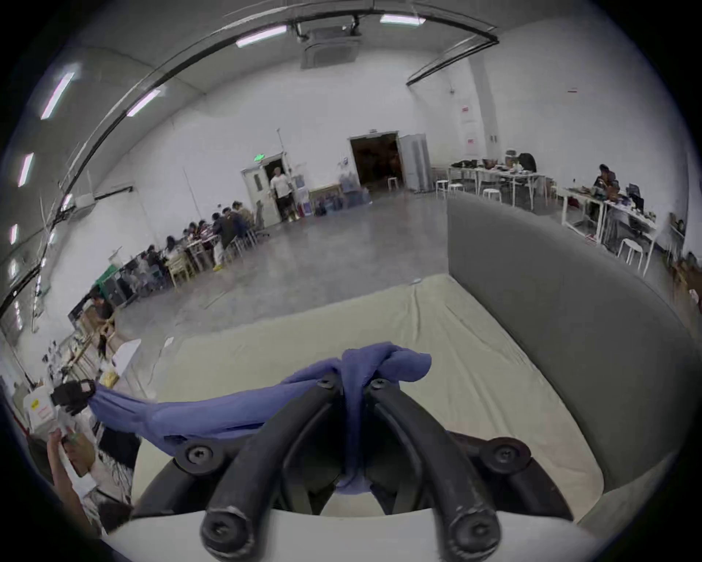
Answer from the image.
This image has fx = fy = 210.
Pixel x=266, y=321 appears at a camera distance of 1.25m.
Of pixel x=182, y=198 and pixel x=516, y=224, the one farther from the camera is pixel x=182, y=198.
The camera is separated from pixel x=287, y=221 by 6.33m.
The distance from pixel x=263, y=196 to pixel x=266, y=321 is 5.91m.
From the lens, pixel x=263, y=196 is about 5.88m away.
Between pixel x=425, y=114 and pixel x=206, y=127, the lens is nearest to pixel x=206, y=127.
